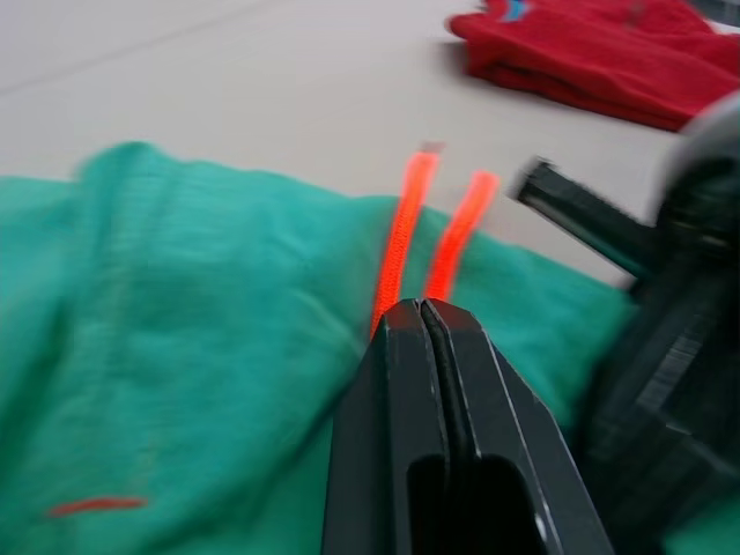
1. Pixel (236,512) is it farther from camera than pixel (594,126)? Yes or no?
No
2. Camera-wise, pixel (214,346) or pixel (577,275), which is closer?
In this photo, of pixel (214,346) and pixel (577,275), the one closer to the camera is pixel (214,346).
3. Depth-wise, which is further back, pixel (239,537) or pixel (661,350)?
From the camera's viewpoint, the farther of pixel (239,537) and pixel (661,350) is pixel (661,350).
